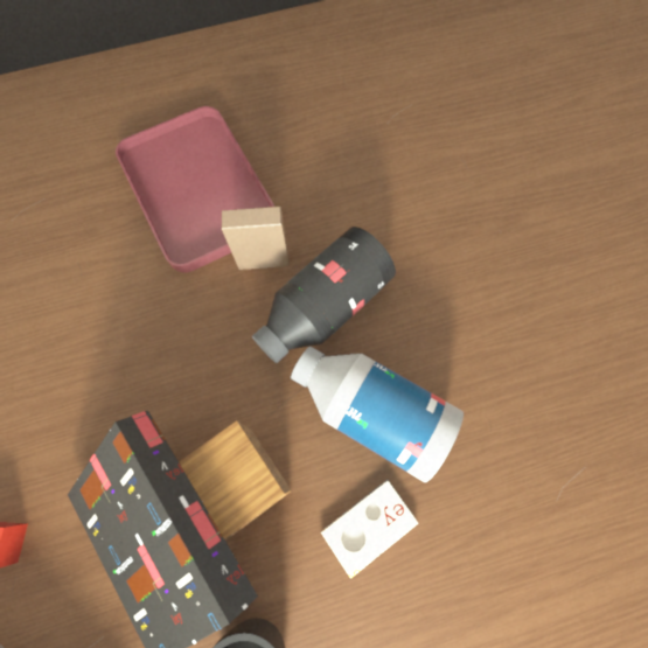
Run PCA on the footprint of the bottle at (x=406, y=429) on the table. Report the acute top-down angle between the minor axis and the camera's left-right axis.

~58°.

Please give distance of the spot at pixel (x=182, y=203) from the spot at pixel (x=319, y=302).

~8 inches.

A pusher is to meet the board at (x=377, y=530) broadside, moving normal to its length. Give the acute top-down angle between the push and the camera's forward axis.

~35°.

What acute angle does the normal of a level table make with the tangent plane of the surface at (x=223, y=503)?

~90°.

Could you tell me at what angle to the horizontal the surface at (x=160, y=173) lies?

~0°.

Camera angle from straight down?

~19°.

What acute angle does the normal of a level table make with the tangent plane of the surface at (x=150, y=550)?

~46°.

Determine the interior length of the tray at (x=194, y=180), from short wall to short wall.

~6 inches.

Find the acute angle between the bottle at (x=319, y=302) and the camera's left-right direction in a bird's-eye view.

~44°.

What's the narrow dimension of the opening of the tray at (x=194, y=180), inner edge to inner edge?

~4 inches.

